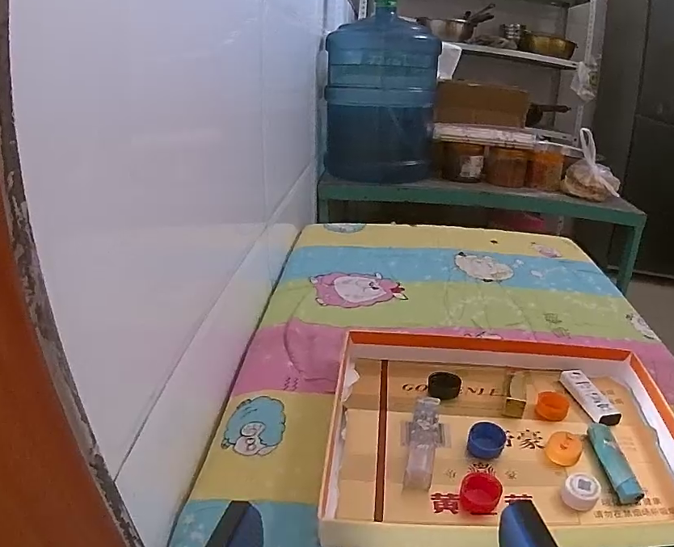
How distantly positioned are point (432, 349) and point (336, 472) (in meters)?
0.175

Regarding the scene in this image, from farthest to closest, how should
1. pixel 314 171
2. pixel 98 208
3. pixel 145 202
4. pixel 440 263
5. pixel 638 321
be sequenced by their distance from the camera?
pixel 314 171
pixel 440 263
pixel 638 321
pixel 145 202
pixel 98 208

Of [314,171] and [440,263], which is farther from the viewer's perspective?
[314,171]

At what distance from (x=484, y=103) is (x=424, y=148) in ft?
0.687

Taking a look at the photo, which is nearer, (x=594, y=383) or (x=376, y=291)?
(x=594, y=383)

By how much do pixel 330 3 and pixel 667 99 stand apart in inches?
58.63

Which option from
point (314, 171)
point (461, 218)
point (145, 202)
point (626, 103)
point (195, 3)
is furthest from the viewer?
point (626, 103)

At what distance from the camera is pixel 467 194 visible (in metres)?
1.116

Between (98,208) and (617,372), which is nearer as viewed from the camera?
(98,208)

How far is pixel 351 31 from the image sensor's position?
3.372ft

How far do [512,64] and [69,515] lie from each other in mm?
2455

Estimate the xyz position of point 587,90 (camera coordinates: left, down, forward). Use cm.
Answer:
(-104.5, -85.6, 187.1)

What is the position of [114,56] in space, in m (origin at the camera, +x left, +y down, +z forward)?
(0.122, -0.125, 0.237)

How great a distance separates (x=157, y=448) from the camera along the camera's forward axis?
30.1cm

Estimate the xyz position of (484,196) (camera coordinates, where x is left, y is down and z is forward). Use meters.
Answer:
(-0.336, -0.187, 1.115)

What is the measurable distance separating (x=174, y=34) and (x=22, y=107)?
6.84 inches

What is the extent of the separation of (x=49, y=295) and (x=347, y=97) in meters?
1.008

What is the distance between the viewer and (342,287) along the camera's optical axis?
0.649m

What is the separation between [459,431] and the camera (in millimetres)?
380

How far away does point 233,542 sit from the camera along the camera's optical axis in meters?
0.087

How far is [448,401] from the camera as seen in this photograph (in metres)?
0.421

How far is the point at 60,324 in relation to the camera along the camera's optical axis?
0.675 feet

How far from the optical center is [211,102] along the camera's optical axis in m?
0.402
